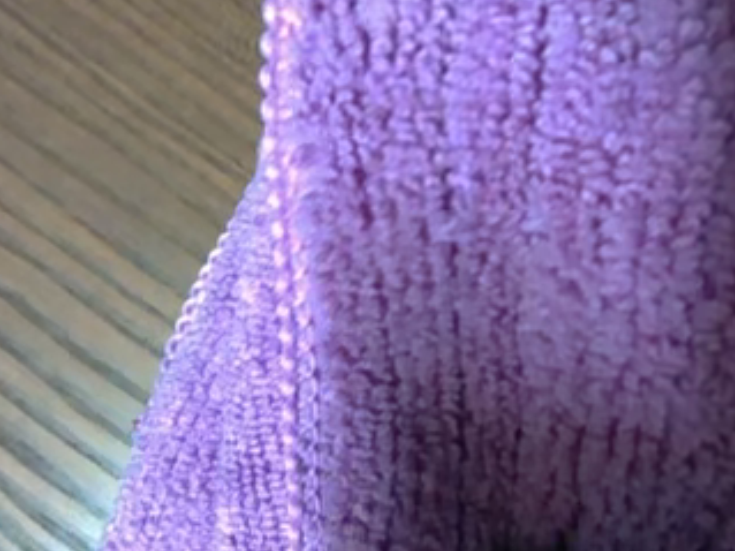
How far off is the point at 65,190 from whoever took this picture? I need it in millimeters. The distance from the camera to the point at 65,190 is 193mm.
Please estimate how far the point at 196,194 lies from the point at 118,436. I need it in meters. The point at 118,436 lies at a distance from the point at 196,194 of about 0.061m.
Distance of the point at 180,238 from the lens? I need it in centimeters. The estimated depth of the point at 180,238 from the camera is 18.8cm.
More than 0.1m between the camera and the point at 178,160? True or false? true
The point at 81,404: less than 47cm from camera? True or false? true
